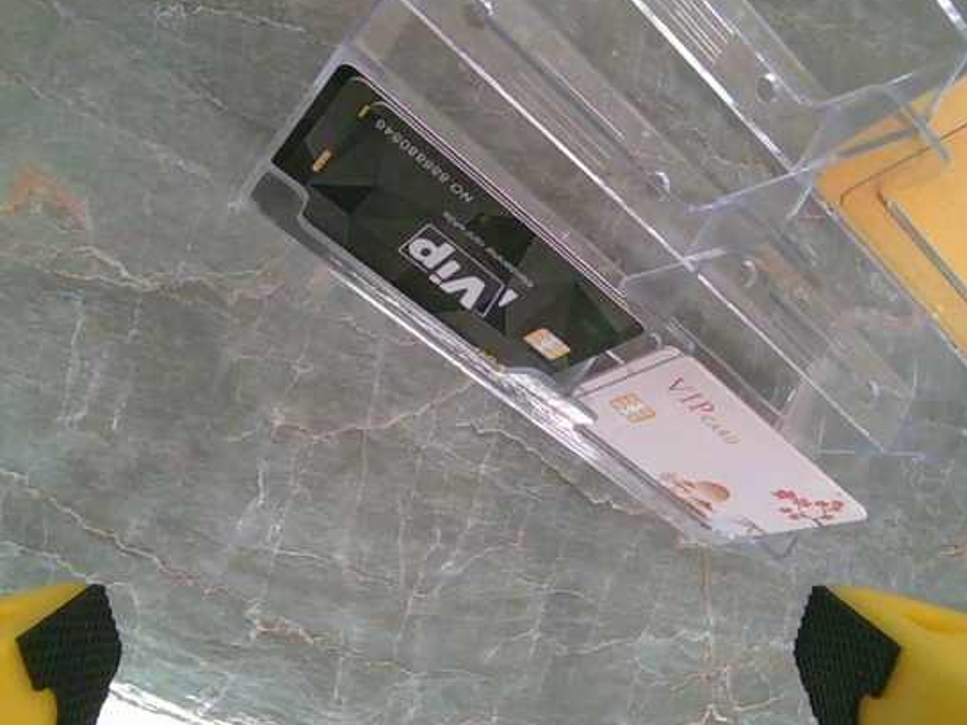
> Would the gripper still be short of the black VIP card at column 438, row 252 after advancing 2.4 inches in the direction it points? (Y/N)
Y
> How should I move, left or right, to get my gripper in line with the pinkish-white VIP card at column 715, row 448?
Right
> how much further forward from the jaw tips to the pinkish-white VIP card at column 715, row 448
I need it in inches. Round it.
Roughly 4 inches
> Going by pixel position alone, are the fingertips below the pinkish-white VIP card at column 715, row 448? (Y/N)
Y
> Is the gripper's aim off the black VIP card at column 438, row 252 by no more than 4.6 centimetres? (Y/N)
Y
